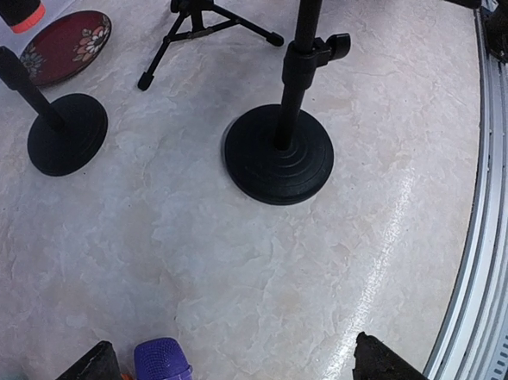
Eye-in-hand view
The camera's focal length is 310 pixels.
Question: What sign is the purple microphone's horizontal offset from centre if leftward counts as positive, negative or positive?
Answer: Positive

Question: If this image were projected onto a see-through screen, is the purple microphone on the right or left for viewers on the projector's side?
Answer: Left

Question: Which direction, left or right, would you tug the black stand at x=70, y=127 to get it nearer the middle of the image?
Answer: Right

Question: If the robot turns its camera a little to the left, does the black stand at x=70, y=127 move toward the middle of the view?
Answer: Yes

